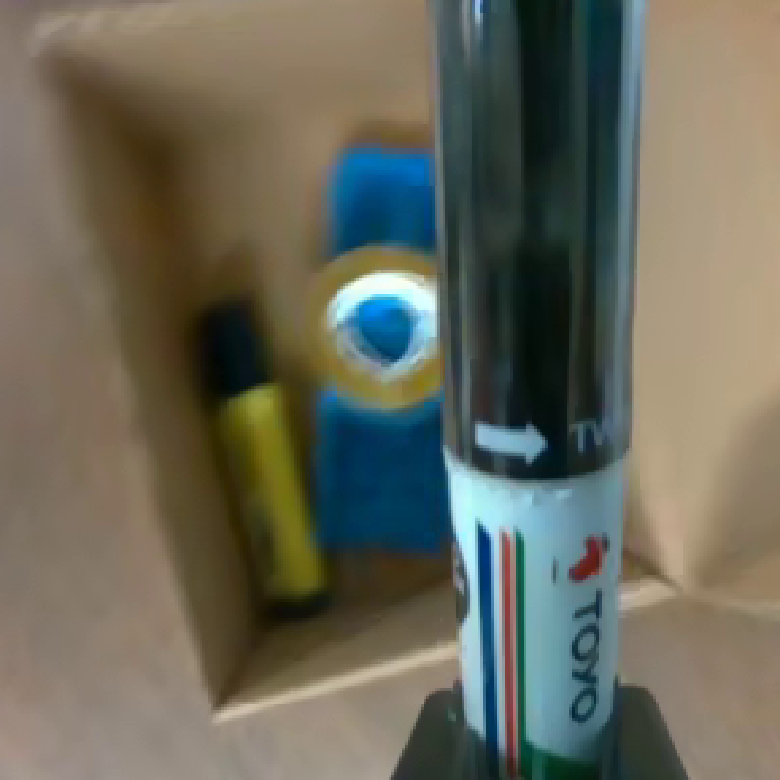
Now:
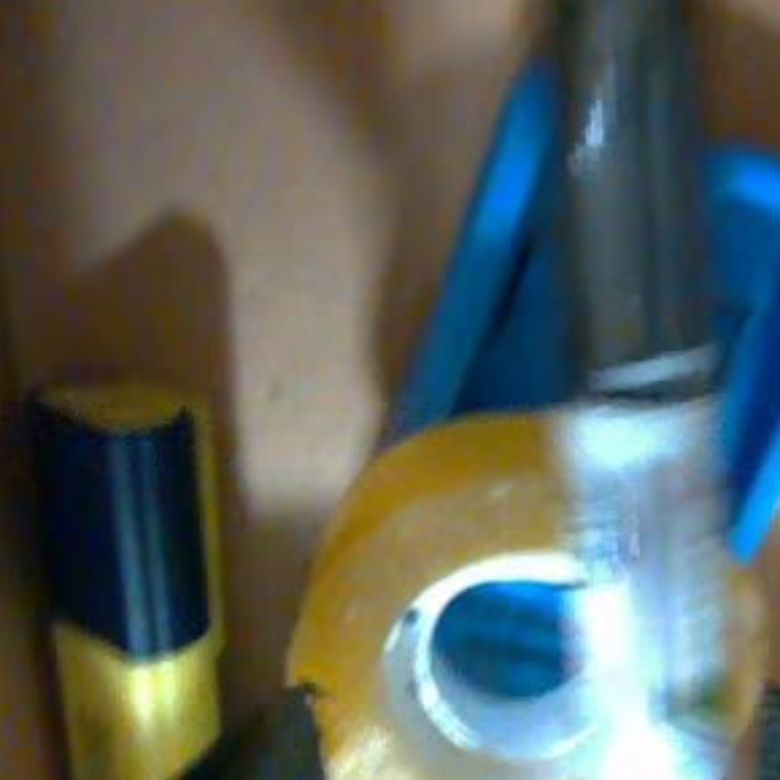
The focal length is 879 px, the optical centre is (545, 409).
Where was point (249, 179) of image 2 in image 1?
[252, 223]
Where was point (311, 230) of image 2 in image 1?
[278, 236]
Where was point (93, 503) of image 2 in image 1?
[219, 336]
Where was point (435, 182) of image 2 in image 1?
[319, 207]
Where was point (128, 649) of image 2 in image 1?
[244, 386]
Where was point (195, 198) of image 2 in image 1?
[235, 234]
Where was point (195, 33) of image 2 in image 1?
[224, 179]
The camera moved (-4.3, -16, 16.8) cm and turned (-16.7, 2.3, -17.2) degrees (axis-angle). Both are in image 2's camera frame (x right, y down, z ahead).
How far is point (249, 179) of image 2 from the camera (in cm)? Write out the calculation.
Match in image 1: (252, 223)
Lens distortion: small
Without the rotation = (252, 223) rotated by (16.7, -2.3, 17.2) degrees = (292, -174)
Parallax in y = -174 - 179 = -353 px
Pixels from centre = -174 - 409 = -583 px
Depth = (focal length * move down - pixels from centre * move ahead) / parallax = (879 * (-16) - (-583) * 16.8) / (-353) = (-14064 - (-9794.4)) / (-353) = -4269.6 / (-353) = 12.1 cm
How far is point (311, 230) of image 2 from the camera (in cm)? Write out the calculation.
Match in image 1: (278, 236)
Lens distortion: small
Without the rotation = (278, 236) rotated by (16.7, -2.3, 17.2) degrees = (317, -147)
Parallax in y = -147 - 230 = -377 px
Pixels from centre = -147 - 409 = -556 px
Depth = (focal length * move down - pixels from centre * move ahead) / parallax = (879 * (-16) - (-556) * 16.8) / (-377) = (-14064 - (-9340.8)) / (-377) = -4723.2 / (-377) = 12.5 cm
